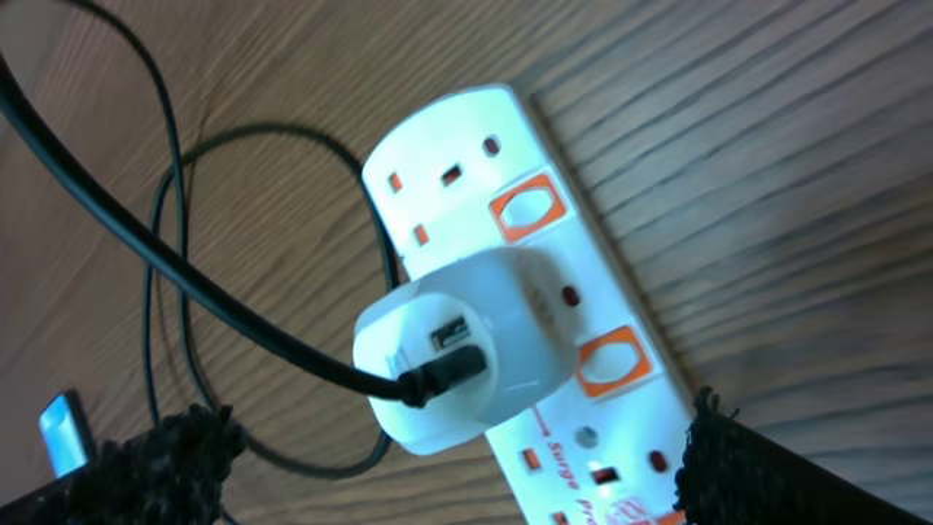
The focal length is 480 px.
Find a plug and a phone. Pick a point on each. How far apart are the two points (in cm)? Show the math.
Plug: at (461, 334), depth: about 12.7 cm
Phone: at (63, 423), depth: about 40.4 cm
Difference across the image: about 36.4 cm
Depth difference = 40.4 - 12.7 = 27.7 cm
Total distance = sqrt(difference across the image^2 + depth difference^2) = sqrt(36.4^2 + 27.7^2) = 45.7 cm
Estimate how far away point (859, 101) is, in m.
0.126
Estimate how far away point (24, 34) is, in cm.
35.6
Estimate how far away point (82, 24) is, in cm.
33.4
